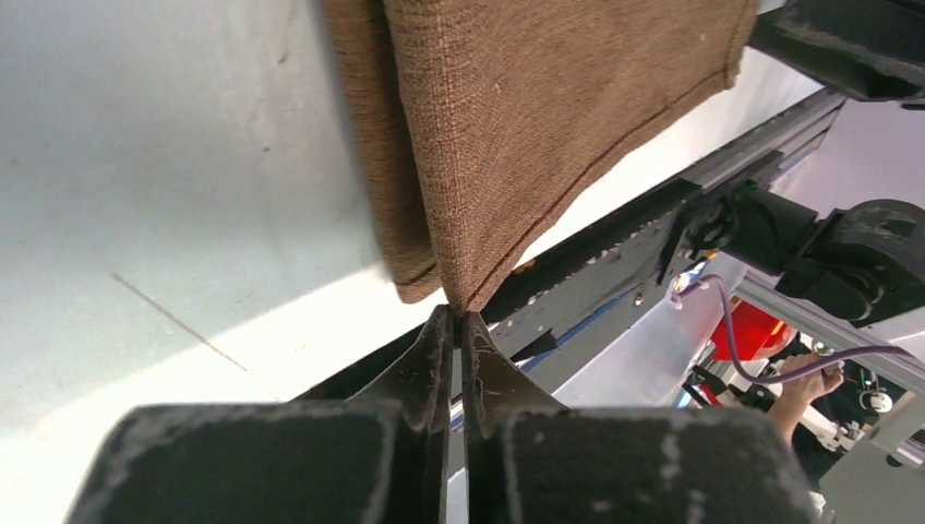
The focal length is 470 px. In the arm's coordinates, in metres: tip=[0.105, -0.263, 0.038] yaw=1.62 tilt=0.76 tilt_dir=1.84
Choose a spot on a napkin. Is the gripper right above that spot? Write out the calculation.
Napkin: at (524, 109)
Going straight down, the gripper lands at: (410, 279)
Gap right in the image ~ 0.052 m
Gap up in the image ~ 0.045 m
Image right, in the arm's axes = (cos(yaw), sin(yaw)) = (cos(1.62), sin(1.62)) = (-0.049, 0.999)
Image up, in the arm's axes = (-sin(yaw), cos(yaw)) = (-0.999, -0.049)
Move = gap right * image right + gap up * image up = 0.052 * (-0.049, 0.999) + 0.045 * (-0.999, -0.049) = (-0.048, 0.050) m
Target = tip + move = (0.105, -0.263) + (-0.048, 0.050) = (0.057, -0.213) m
Length of the move = sqrt((-0.048)**2 + 0.050**2) = 0.069 m
Lined up (within 0.02 m)? 0.069 >= 0.02, so no
